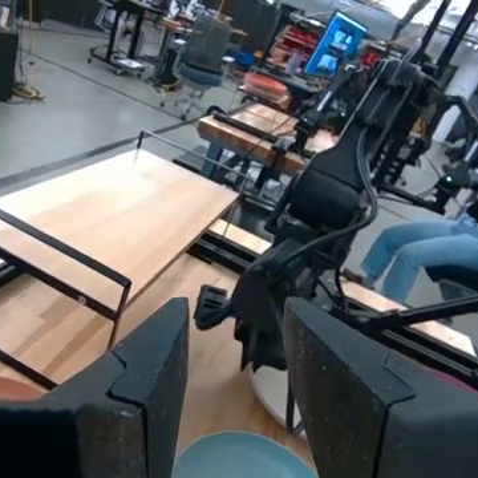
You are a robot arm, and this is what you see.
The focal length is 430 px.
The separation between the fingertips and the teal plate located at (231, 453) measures 402mm.
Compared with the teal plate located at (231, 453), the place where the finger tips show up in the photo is higher.
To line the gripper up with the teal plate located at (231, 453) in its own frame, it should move 19mm right and 310mm down.
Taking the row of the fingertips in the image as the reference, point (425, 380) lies below it.
